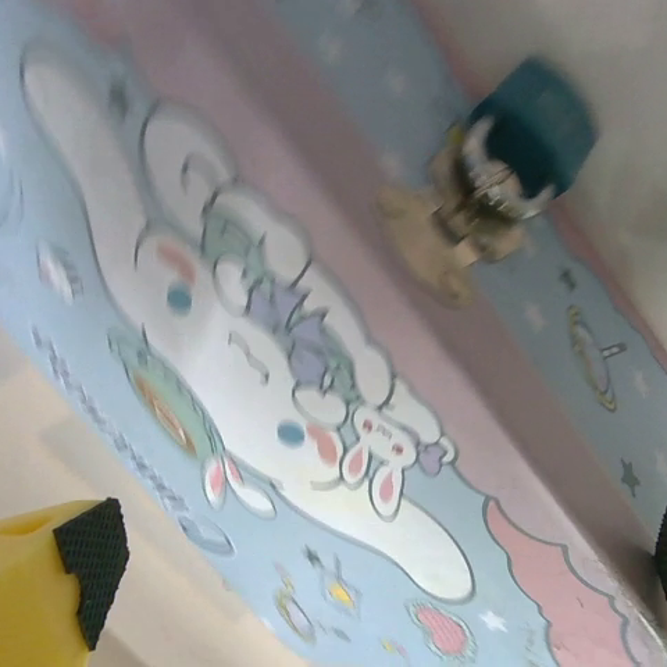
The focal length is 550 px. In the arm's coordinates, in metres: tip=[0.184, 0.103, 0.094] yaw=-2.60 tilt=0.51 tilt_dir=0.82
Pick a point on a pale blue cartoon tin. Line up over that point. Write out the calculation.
Pale blue cartoon tin: at (291, 375)
Where the gripper would land: (402, 510)
Offset right in the picture ≈ -0.021 m
Offset up in the picture ≈ 0.023 m
Picture right, in the arm's axes = (cos(yaw), sin(yaw)) = (cos(-2.60), sin(-2.60)) = (-0.857, -0.516)
Picture up, in the arm's axes = (-sin(yaw), cos(yaw)) = (0.516, -0.857)
Move = offset right × picture right + offset up × picture up = -0.021 × (-0.857, -0.516) + 0.023 × (0.516, -0.857) = (0.030, -0.009) m
Goal = tip + move = (0.184, 0.103) + (0.030, -0.009) = (0.214, 0.094) m
Length of the move = √(0.030² + (-0.009)²) = 0.031 m
Already lined up (within 0.02 m)? 0.031 ≥ 0.02, so no
